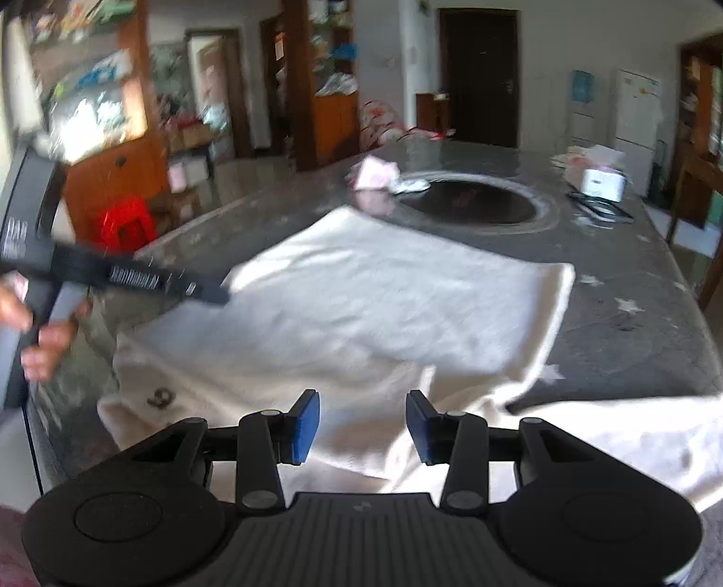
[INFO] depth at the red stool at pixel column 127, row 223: 151.6 centimeters
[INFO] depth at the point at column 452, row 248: 35.1 centimeters
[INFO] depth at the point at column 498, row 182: 60.4 centimeters
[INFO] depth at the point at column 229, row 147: 435.6 centimeters
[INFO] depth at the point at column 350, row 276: 31.5 centimeters
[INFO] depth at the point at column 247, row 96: 411.5 centimeters
